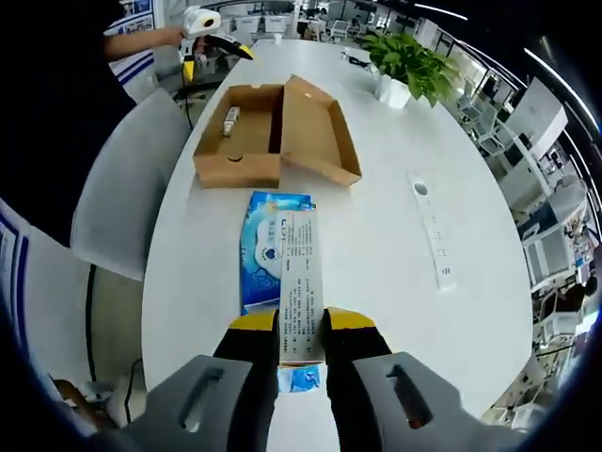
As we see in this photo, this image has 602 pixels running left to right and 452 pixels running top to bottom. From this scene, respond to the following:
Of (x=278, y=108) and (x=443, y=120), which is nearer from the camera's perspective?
(x=278, y=108)

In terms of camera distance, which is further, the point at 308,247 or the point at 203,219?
the point at 203,219

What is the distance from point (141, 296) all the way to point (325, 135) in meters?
0.520

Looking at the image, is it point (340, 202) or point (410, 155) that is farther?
point (410, 155)

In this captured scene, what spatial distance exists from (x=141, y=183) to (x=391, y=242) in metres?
0.542

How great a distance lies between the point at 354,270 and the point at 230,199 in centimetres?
26.2

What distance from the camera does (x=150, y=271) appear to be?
278 millimetres

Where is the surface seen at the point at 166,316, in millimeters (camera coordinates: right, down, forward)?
(-227, 158, 249)

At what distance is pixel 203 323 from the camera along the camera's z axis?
0.256 metres

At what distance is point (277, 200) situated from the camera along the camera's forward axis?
329mm

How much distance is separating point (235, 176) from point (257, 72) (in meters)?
0.661

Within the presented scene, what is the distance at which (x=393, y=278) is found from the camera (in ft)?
1.060

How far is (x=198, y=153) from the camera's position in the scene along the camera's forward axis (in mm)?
309

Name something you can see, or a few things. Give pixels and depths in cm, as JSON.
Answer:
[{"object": "long carton", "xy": [301, 282], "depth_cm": 12.7}]

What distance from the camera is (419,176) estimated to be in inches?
17.95

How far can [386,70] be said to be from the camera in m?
0.501

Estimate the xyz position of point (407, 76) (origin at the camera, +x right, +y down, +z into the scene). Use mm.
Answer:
(366, -504, 472)

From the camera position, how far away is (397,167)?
45.9 centimetres
